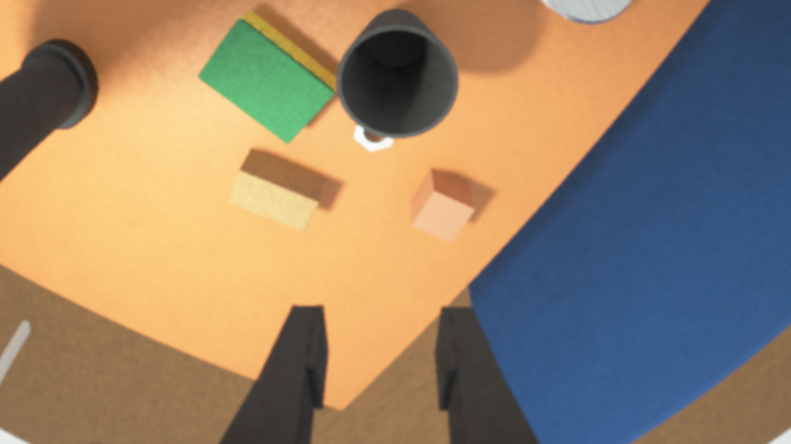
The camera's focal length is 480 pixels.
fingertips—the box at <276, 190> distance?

11.9 inches.

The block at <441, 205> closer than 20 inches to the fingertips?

Yep.

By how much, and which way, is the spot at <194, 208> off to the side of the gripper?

Left by 7.6 inches.

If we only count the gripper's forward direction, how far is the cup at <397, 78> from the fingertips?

10.8 inches.

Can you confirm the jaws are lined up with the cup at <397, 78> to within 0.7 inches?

Nope.

